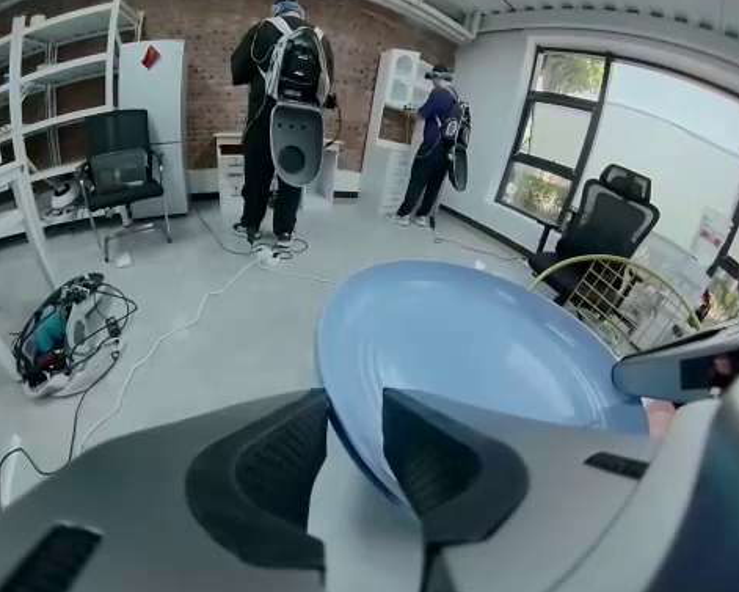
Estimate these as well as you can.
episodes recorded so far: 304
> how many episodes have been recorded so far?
304 episodes
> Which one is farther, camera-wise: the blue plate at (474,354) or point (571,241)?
Point (571,241)
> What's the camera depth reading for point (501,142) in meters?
About 2.36 meters
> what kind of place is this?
a bright room with a pale grey floor
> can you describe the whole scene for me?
a gripper holds a blue plate in the foreground, with a yellow wire rack just behind it. further back, two people wearing backpacks and headgear stand facing away near a brick wall and white furniture. there are black office chairs, shelves, a big window and some cables on the floor too.
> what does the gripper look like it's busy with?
it's holding a blue plate by its edge.
